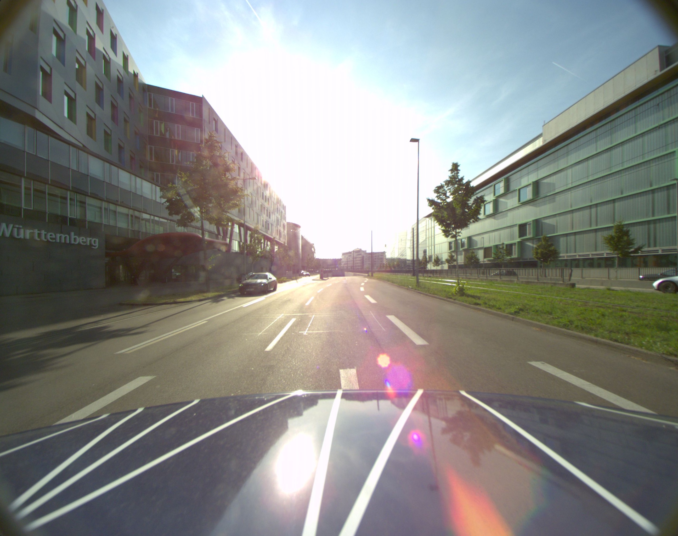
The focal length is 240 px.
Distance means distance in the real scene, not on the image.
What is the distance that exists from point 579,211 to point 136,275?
60.4m

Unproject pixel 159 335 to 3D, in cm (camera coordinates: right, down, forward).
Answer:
(-504, 179, 663)

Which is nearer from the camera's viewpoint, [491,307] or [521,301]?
[491,307]

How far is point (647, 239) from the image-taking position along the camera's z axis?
29016mm

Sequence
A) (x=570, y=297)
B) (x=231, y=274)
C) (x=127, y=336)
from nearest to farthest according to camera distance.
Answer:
(x=127, y=336) → (x=570, y=297) → (x=231, y=274)

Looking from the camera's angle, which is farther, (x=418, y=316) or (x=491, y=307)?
(x=491, y=307)

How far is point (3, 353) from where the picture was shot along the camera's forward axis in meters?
5.34

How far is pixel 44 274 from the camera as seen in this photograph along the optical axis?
1621cm

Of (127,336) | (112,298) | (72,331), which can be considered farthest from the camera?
(112,298)

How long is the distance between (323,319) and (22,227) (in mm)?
21234

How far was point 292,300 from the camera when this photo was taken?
13370mm

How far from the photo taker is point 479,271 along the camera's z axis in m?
26.2

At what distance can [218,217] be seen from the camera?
1603cm

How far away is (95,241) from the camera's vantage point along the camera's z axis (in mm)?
19563

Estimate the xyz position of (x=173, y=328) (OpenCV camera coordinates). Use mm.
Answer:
(-5144, 1779, 7323)

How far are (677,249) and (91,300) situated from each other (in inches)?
1901

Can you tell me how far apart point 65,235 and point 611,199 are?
5952cm

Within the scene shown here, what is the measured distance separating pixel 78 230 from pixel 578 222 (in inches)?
2380

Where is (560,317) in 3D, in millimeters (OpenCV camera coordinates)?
(6710, 1429, 7246)

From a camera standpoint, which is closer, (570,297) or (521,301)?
(521,301)

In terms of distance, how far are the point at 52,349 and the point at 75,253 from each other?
735 inches

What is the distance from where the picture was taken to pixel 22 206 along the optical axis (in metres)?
18.7

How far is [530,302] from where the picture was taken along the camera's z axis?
407 inches
